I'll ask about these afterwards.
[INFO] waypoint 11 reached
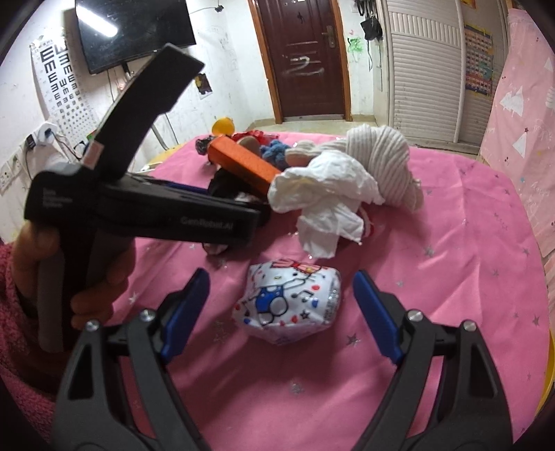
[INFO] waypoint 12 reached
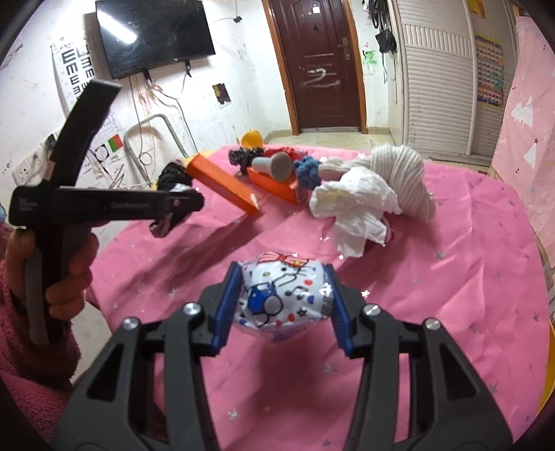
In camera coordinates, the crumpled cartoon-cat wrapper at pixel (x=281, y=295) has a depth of 0.09 m.
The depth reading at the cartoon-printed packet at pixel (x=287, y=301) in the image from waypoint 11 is 0.10 m.
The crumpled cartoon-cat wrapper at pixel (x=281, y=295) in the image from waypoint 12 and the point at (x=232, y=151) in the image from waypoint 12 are 0.28 m apart.
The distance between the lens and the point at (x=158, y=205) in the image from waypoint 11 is 0.08 m.
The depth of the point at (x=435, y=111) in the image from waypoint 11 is 1.32 m.
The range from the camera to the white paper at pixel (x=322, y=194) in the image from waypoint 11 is 0.13 m.
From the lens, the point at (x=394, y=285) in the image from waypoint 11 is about 0.13 m away.
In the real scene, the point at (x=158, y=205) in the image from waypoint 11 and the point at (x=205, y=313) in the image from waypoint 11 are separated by 0.09 m, point to point.
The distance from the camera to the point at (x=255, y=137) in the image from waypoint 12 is 0.37 m.
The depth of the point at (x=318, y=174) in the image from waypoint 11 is 0.13 m.
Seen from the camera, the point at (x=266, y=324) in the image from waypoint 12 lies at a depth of 0.09 m.
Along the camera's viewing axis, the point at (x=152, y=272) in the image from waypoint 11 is 0.17 m out.
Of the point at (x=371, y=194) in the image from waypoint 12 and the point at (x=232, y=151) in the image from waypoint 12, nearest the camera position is the point at (x=371, y=194) in the image from waypoint 12.
